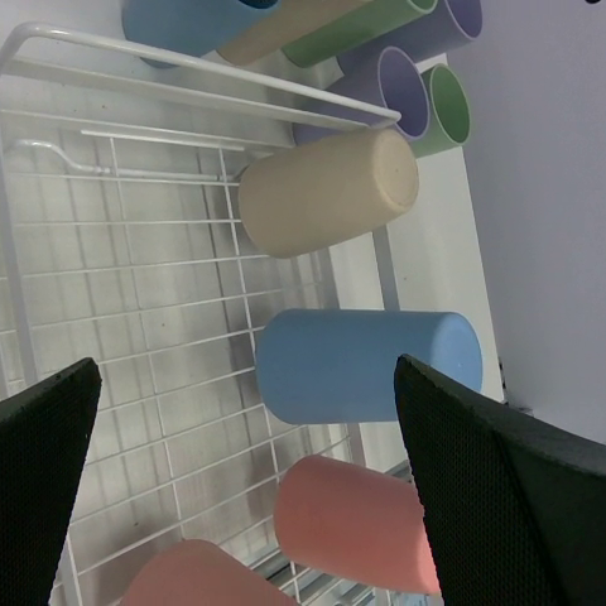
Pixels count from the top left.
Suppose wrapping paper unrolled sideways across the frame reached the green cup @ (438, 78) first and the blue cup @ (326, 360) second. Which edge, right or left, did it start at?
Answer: right
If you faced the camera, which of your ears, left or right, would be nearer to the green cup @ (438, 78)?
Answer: left
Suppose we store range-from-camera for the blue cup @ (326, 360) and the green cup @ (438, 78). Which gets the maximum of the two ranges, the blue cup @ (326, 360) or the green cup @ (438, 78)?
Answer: the green cup
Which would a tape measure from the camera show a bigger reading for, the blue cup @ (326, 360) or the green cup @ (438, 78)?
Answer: the green cup
